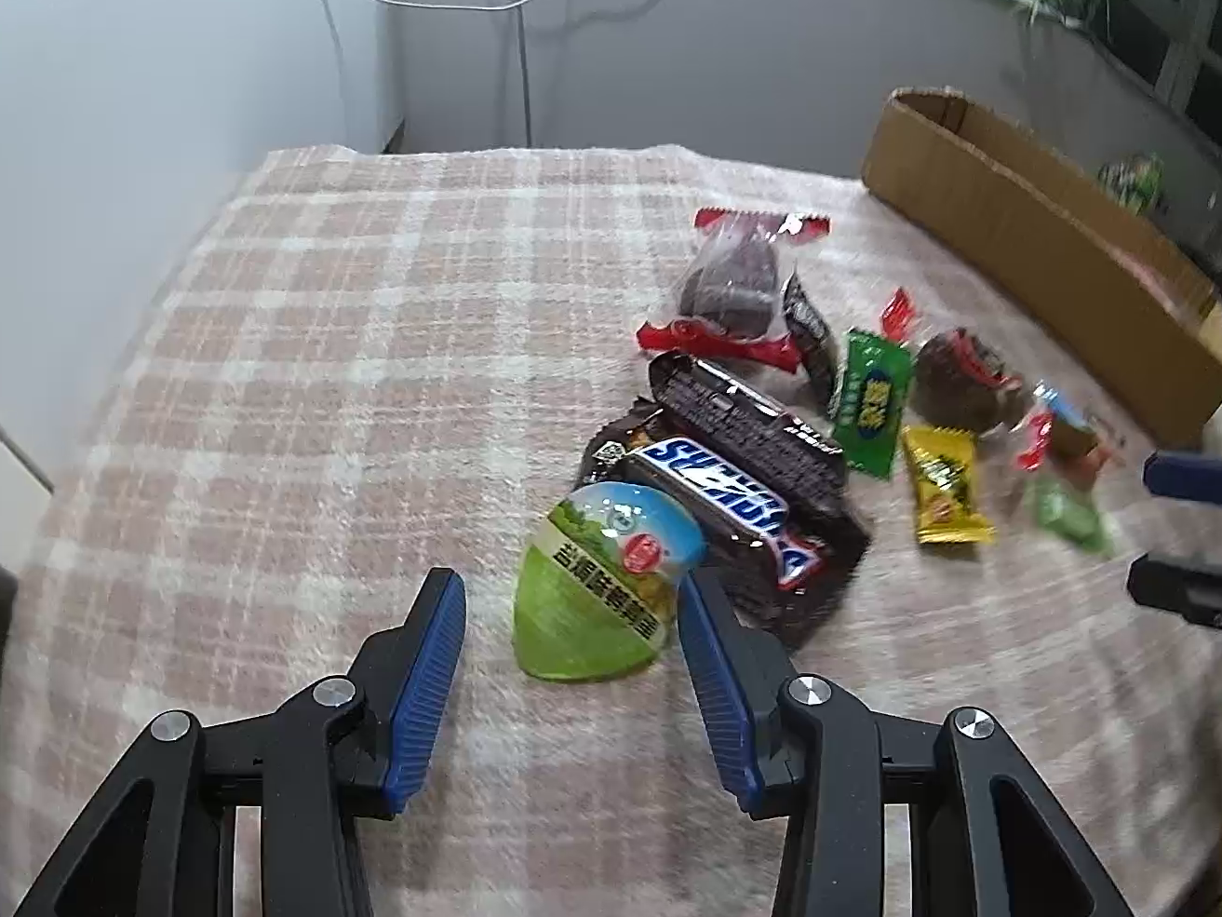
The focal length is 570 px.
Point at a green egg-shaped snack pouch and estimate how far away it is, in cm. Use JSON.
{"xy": [606, 561], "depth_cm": 12.6}
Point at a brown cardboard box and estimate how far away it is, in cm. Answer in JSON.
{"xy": [967, 174], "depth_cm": 22.2}
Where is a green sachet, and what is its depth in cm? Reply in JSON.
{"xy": [874, 384], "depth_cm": 16.4}
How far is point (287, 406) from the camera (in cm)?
16.9
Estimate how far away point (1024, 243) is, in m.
0.214
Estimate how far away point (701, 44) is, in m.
0.546
